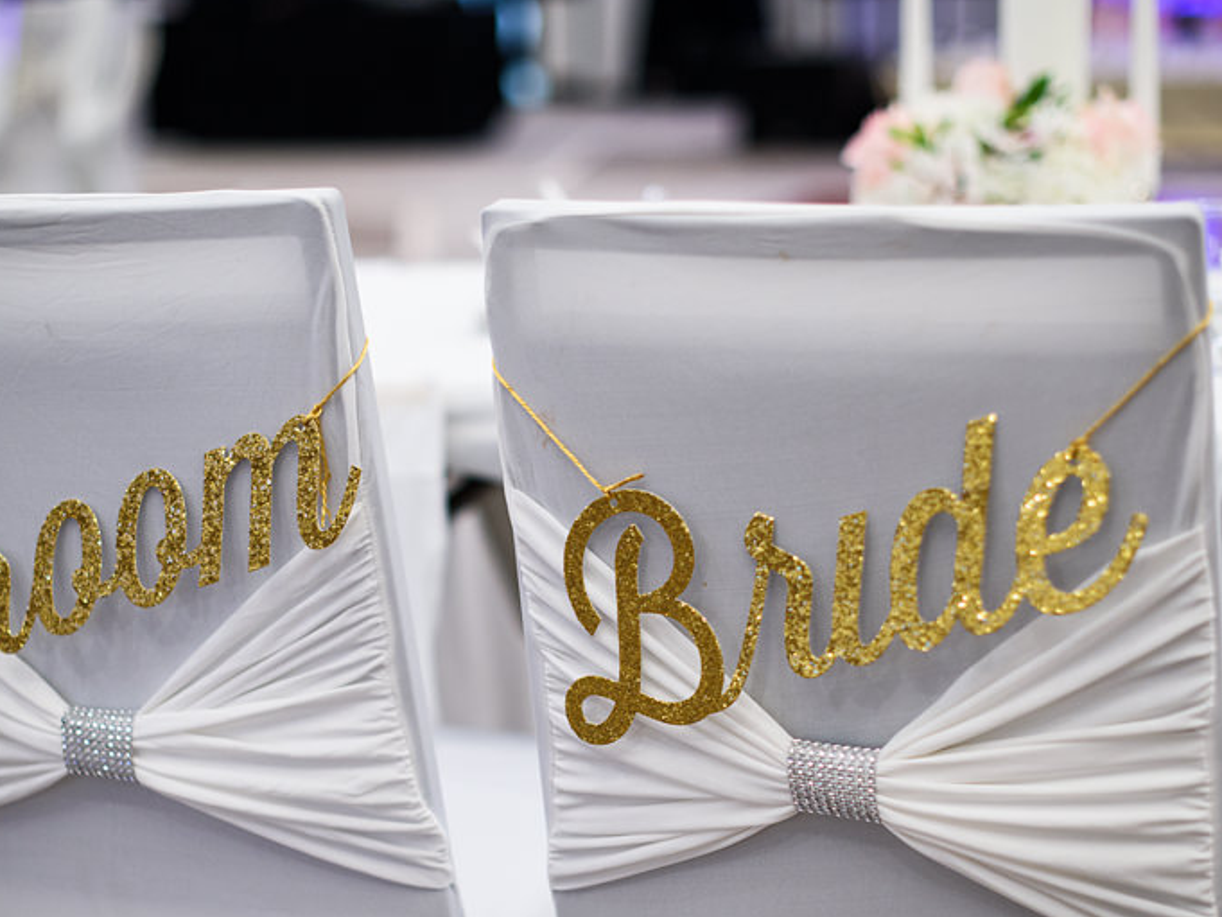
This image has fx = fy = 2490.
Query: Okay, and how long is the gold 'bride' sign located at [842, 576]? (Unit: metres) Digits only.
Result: 0.32
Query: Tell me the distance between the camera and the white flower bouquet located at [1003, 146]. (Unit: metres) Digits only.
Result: 2.05
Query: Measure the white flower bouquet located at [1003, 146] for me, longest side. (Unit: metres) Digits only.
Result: 0.25
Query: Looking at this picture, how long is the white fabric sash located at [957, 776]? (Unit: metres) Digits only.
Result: 0.38
